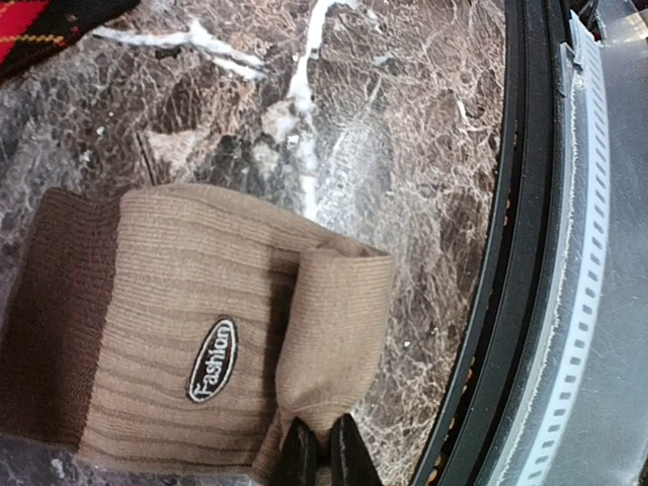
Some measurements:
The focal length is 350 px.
- Compare the depth of the spot at pixel (x=123, y=135) and the spot at pixel (x=571, y=119). Which is farther?
- the spot at pixel (x=571, y=119)
- is the spot at pixel (x=350, y=54) closer than 0.16 meters to the camera
(Y/N)
- Y
- Give the depth of the spot at pixel (x=589, y=99) relative to the camera. Give it in m.
- 0.183 meters
- From the camera's point of view, which is nearer: the spot at pixel (x=426, y=232) or the spot at pixel (x=323, y=382)?
- the spot at pixel (x=323, y=382)
- Distance between the spot at pixel (x=323, y=382) and the spot at pixel (x=350, y=54) please
Give it in m.
- 0.113 meters
- Is the spot at pixel (x=159, y=32) more than 0.06 meters from where the picture was taken? (Y/N)
- Y
